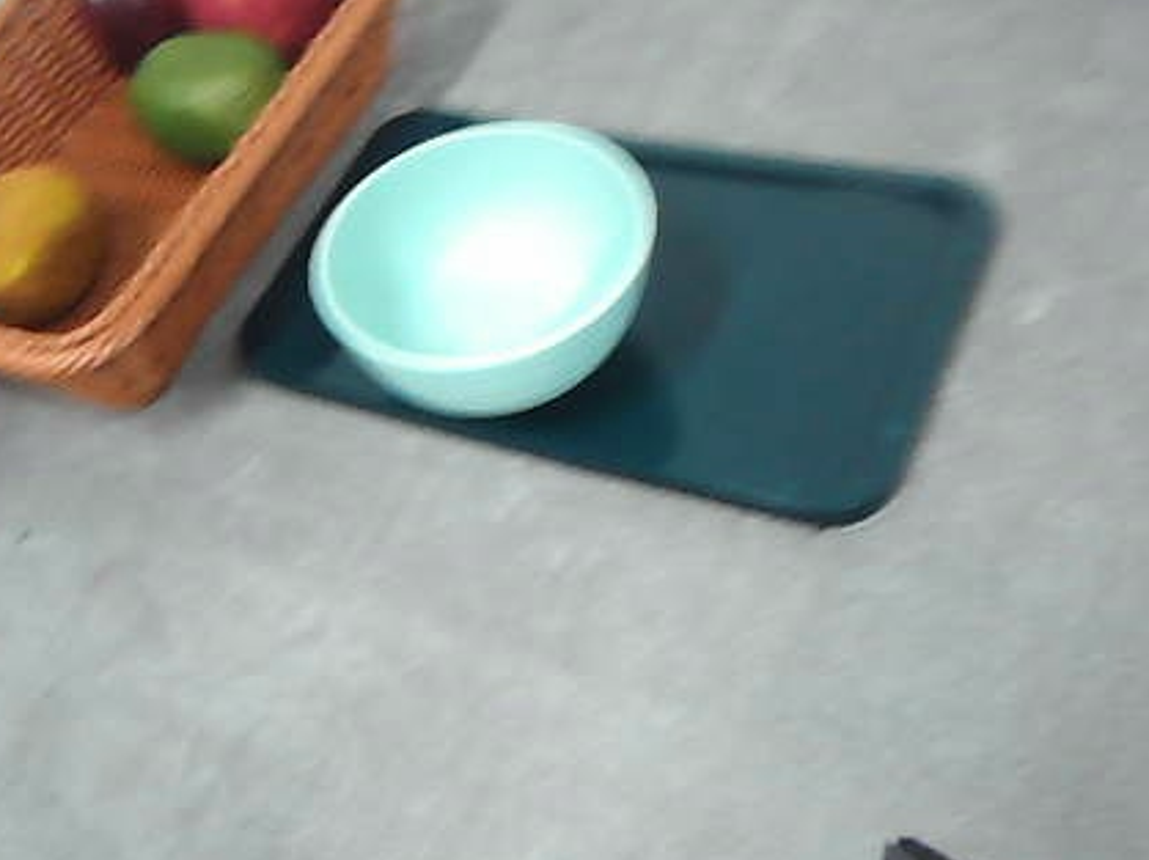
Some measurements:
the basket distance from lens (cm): 59
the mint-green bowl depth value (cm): 49
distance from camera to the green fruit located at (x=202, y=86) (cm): 52
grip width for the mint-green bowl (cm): 12
